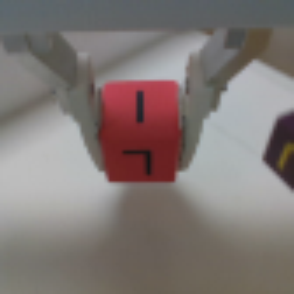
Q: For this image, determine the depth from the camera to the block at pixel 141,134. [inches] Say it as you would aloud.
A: seven inches
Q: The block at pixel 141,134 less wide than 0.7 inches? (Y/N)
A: N
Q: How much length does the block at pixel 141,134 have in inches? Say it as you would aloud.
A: two inches
